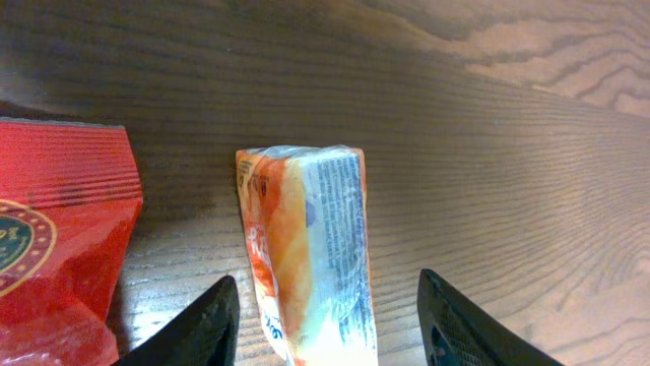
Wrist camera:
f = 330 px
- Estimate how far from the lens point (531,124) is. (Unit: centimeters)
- ~23.4 centimeters.
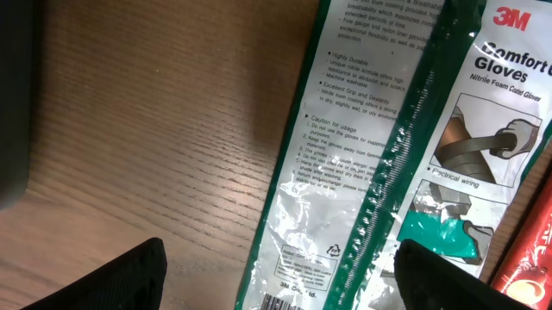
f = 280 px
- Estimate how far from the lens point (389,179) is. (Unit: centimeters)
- ~15.1 centimeters.
